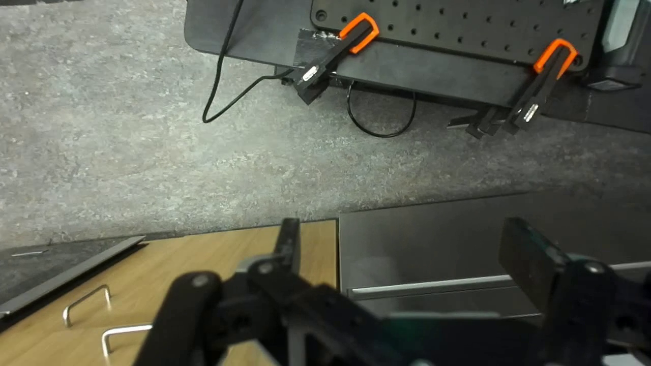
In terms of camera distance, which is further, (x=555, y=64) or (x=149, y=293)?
(x=149, y=293)

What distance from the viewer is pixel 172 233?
123.0 cm

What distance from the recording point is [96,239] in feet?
3.991

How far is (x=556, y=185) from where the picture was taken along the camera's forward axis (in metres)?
1.164

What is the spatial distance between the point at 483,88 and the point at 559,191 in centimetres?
86.6

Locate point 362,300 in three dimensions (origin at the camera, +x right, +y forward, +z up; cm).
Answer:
(4.5, 46.1, -14.4)

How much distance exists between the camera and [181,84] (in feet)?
3.816

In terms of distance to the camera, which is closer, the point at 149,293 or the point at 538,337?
the point at 538,337

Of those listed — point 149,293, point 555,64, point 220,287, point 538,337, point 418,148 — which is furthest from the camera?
point 418,148

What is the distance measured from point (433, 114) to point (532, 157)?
33.4cm

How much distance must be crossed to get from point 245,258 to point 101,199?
0.695m

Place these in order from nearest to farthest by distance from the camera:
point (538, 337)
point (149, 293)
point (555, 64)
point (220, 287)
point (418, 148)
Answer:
point (538, 337)
point (220, 287)
point (555, 64)
point (149, 293)
point (418, 148)

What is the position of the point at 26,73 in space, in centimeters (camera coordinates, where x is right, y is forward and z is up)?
(-94.5, 117.7, 34.6)

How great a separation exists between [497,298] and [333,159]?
79.9 centimetres

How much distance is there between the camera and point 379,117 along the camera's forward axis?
1.143m

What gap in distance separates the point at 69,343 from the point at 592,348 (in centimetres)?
60.0

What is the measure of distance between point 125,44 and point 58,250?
637 mm

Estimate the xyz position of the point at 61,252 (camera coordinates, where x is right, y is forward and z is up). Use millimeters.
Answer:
(-716, 1008, -186)

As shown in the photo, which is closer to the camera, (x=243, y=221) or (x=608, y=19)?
(x=608, y=19)

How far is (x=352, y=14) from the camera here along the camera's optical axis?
0.397 meters

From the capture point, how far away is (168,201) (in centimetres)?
121.6

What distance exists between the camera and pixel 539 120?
1137mm

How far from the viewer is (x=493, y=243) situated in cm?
62.3
